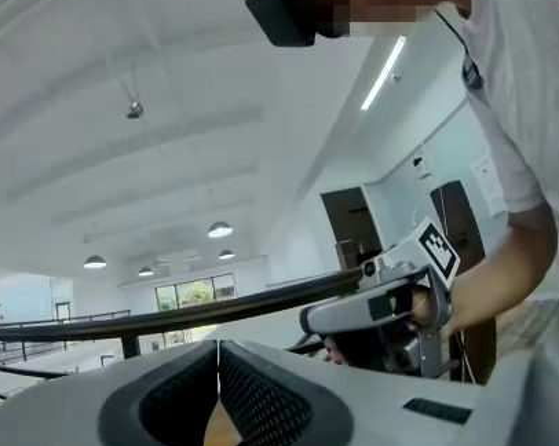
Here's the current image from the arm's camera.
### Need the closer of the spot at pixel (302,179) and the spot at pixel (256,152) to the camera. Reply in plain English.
The spot at pixel (302,179), I think.

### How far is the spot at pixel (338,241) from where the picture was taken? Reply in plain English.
The spot at pixel (338,241) sits about 4.3 m away.

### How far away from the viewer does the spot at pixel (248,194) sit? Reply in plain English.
Roughly 6.0 m.

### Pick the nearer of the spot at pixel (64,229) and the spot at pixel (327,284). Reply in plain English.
Going with the spot at pixel (327,284).

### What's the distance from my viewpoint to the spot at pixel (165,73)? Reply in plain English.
Approximately 2.2 m.

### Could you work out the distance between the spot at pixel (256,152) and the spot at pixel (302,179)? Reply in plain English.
Just about 1.9 m.

